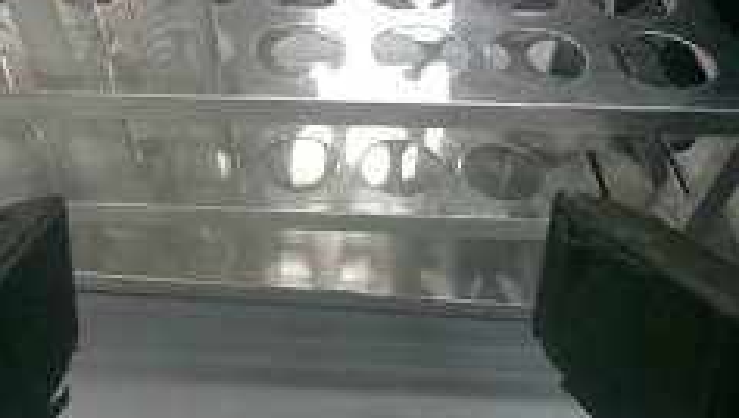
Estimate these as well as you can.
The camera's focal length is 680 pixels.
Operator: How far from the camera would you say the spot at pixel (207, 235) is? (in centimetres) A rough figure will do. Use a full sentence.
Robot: Looking through the camera, the spot at pixel (207, 235) is about 18 centimetres away.
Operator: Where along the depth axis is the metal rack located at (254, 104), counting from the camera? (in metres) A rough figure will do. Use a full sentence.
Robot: In this image, the depth of the metal rack located at (254, 104) is roughly 0.13 metres.
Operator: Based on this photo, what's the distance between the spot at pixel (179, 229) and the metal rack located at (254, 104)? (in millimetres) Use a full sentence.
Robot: Taking depth into account, the spot at pixel (179, 229) and the metal rack located at (254, 104) are 65 millimetres apart.
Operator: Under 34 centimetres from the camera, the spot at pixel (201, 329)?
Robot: yes
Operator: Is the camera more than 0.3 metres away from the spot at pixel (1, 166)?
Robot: no
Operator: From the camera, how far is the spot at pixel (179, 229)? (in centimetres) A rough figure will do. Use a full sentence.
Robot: The spot at pixel (179, 229) lies at roughly 18 centimetres from the camera.
